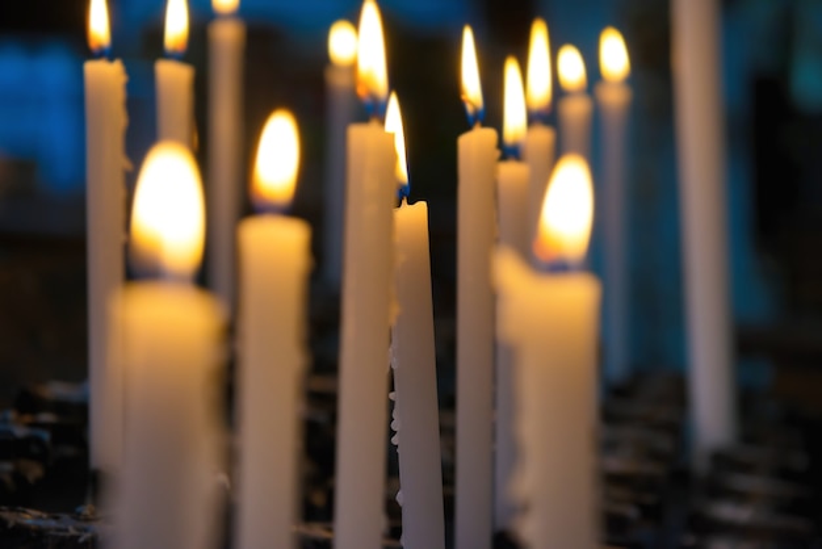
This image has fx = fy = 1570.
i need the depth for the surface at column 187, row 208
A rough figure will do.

14 inches.

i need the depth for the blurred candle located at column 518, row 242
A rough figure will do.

22 inches.

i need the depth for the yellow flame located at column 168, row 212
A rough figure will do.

14 inches.

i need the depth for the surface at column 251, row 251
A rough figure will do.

14 inches.

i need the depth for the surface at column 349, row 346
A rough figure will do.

16 inches.

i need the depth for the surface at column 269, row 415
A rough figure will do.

14 inches.

